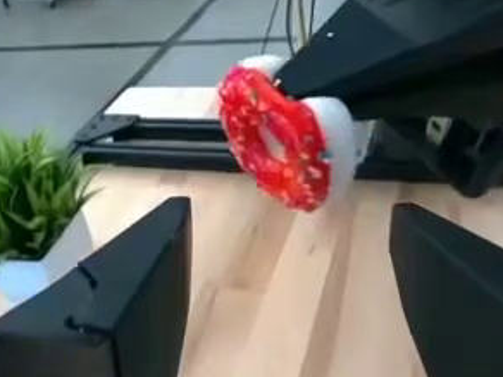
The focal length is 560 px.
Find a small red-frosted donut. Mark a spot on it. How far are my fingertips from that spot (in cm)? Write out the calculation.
Where the fingertips would meet: at (299, 224), depth: about 11.0 cm
Small red-frosted donut: at (274, 140), depth: about 15.8 cm
Ahead = object depth - fingertip depth = 15.8 - 11.0 = 4.8 cm
Right of the fingertips: about -0.2 cm
Down from the fingertips: about -1.5 cm
Straight-line distance = sqrt(ahead^2 + right^2 + down^2) = sqrt(4.8^2 + (-0.2)^2 + (-1.5)^2) = 5.0 cm
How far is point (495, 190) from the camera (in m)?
0.51
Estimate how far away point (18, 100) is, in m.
2.94
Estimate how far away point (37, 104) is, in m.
2.85
